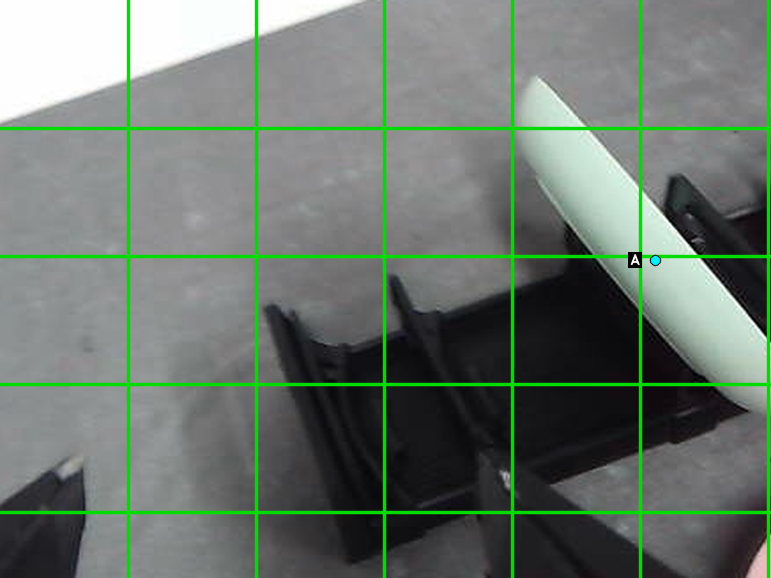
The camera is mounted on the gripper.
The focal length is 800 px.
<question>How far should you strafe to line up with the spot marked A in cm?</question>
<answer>right 14.1</answer>
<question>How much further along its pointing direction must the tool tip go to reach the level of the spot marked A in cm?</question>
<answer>18.5</answer>
